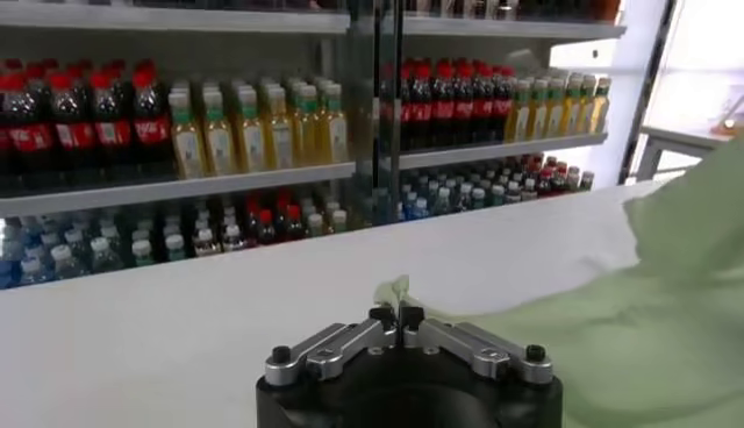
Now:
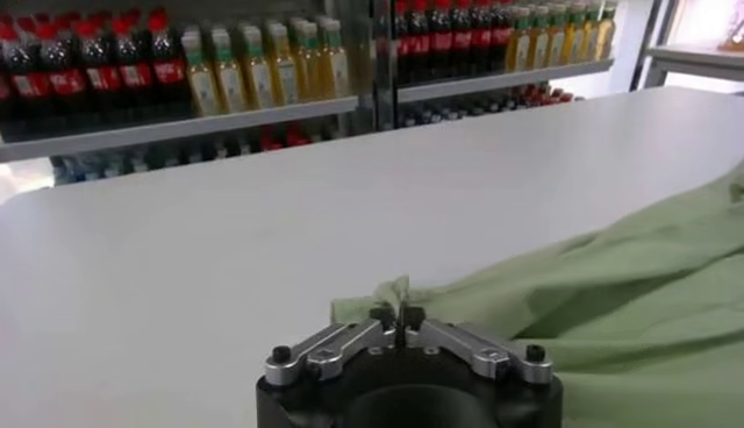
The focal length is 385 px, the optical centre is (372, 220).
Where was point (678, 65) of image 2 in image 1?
[673, 145]
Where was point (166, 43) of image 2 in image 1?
[151, 100]
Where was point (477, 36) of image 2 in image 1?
[478, 106]
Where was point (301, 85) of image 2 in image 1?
[296, 149]
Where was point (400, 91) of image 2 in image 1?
[400, 158]
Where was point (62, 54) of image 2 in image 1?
[28, 107]
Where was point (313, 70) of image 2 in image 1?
[309, 134]
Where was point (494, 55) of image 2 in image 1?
[495, 125]
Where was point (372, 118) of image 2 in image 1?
[370, 185]
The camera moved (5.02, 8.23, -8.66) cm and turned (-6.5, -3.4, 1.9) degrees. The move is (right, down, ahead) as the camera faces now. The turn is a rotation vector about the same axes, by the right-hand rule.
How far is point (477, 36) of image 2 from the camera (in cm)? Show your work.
Match in image 1: (478, 106)
Lens distortion: small
Corrected for the turn = (478, 106) rotated by (6.5, 3.4, -1.9) degrees = (503, 50)
Disparity in x = 503 - 477 = 26 px
Pixels from centre = 503 - 372 = 131 px
Depth = (focal length · move right - pixels from centre · move ahead) / disparity = (385 · 5.02 - 131 · (-8.66)) / 26 = (1932.7 - (-1134.46)) / 26 = 3067.16 / 26 = 118.0 cm
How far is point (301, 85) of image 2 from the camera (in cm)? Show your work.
Match in image 1: (296, 149)
Lens distortion: small
Corrected for the turn = (296, 149) rotated by (6.5, 3.4, -1.9) degrees = (315, 106)
Disparity in y = 106 - 85 = 21 px
Pixels from centre = 106 - 220 = -114 px
Depth = (focal length · move down - pixels from centre · move ahead) / disparity = (385 · 8.23 - (-114) · (-8.66)) / 21 = (3168.55 - 987.24) / 21 = 2181.31 / 21 = 103.9 cm
